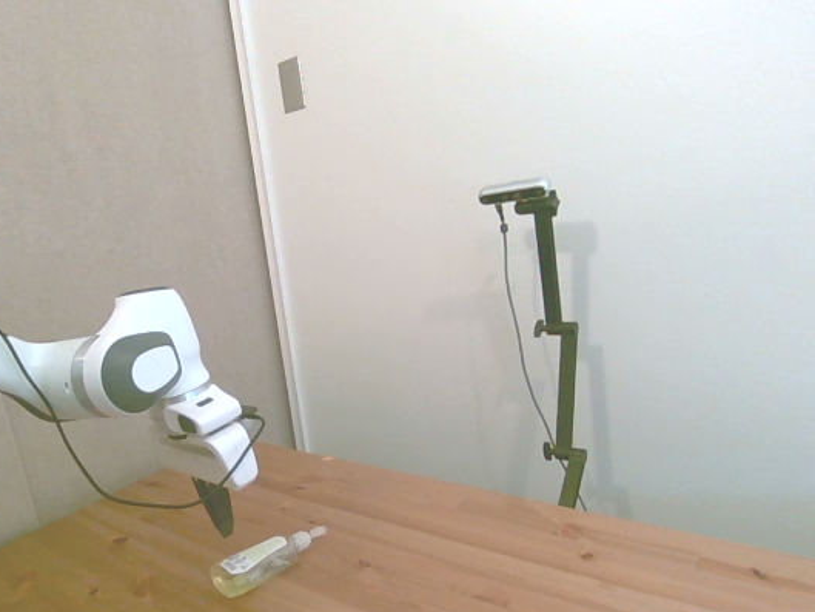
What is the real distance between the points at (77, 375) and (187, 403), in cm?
13.7
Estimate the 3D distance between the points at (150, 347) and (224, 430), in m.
0.135
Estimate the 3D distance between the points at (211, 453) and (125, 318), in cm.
19.3
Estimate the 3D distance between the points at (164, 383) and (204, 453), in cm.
12.3
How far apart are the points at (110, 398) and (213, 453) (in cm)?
15.5
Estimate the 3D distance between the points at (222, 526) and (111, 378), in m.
0.287
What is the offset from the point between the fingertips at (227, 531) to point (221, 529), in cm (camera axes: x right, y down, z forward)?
-0.6, -0.6, -1.3
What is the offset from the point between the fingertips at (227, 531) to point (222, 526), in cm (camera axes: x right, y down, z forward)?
-0.4, -1.1, -1.7
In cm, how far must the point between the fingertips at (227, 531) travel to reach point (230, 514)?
2.9
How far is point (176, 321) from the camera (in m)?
0.732
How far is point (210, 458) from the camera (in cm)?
75.6
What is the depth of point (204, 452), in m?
0.768
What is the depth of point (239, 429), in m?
0.741
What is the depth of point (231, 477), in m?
0.730
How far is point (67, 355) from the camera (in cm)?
67.7
